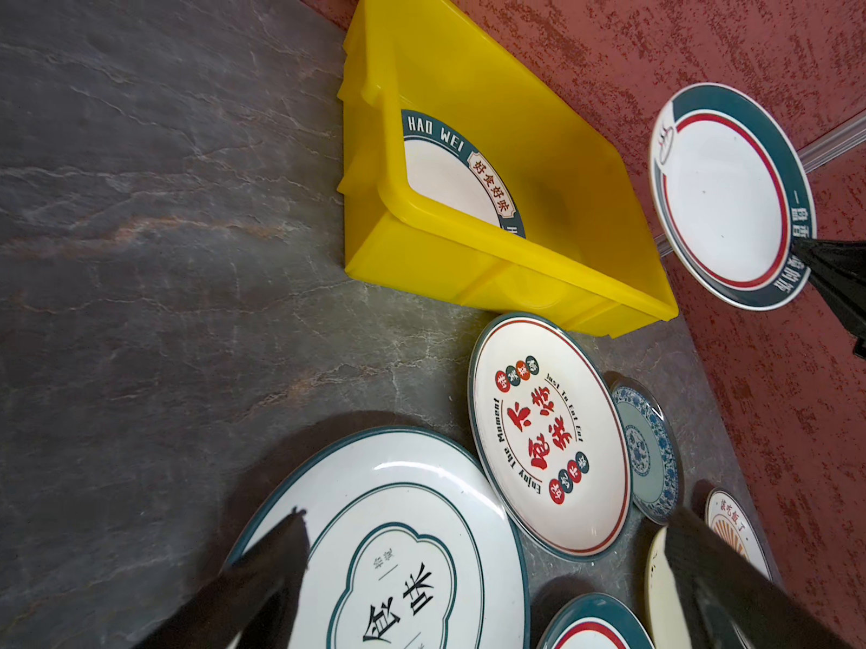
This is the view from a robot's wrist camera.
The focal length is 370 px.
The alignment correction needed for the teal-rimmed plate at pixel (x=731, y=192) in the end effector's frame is 214 mm right and 40 mm up.
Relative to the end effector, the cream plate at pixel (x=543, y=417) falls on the right.
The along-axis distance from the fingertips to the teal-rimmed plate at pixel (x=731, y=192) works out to 264 mm.
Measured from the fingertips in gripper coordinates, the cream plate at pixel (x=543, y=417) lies 54 mm right, 136 mm down and 201 mm forward.
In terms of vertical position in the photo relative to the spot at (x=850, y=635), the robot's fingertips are further up.
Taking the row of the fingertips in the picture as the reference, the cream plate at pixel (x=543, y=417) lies above it.
